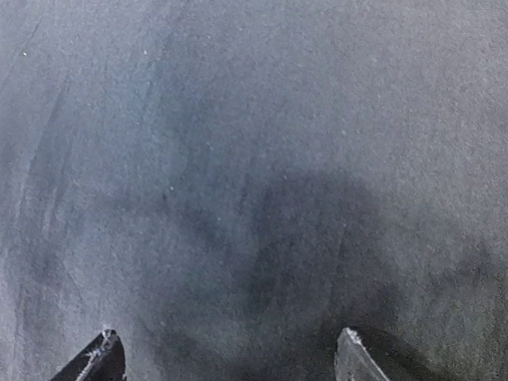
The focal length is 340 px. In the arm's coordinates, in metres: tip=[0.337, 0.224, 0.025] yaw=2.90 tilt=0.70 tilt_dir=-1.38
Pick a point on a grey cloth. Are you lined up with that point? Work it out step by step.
Grey cloth: at (226, 149)
Where the gripper would land if lowered vertically: (234, 347)
Offset right in the picture ≈ -0.002 m
Offset up in the picture ≈ 0.062 m
Picture right, in the arm's axes = (cos(yaw), sin(yaw)) = (cos(2.90), sin(2.90)) = (-0.971, 0.239)
Picture up, in the arm's axes = (-sin(yaw), cos(yaw)) = (-0.239, -0.971)
Move = offset right · picture right + offset up · picture up = -0.002 · (-0.971, 0.239) + 0.062 · (-0.239, -0.971) = (-0.013, -0.061) m
Goal = tip + move = (0.337, 0.224) + (-0.013, -0.061) = (0.324, 0.163) m
Length of the move = √((-0.013)² + (-0.061)²) = 0.062 m
Lined up (within 0.02 m)? 0.062 ≥ 0.02, so no
